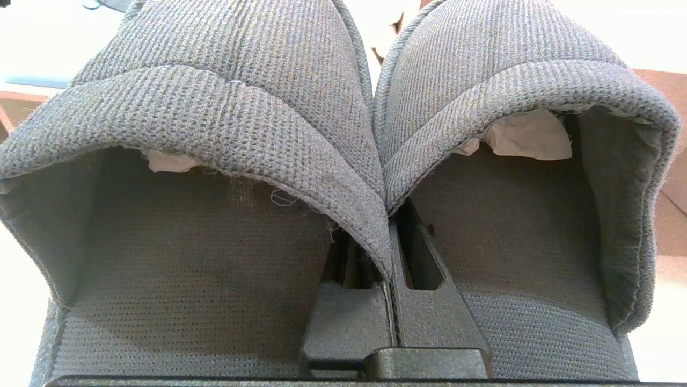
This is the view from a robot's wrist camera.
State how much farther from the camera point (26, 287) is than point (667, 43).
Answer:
Roughly 24.6 cm
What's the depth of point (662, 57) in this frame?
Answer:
Roughly 57.3 cm
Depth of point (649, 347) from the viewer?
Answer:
Roughly 85.7 cm
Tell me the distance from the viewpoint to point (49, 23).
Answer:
Roughly 67.1 cm
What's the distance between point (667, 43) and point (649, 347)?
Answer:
Roughly 73.1 cm
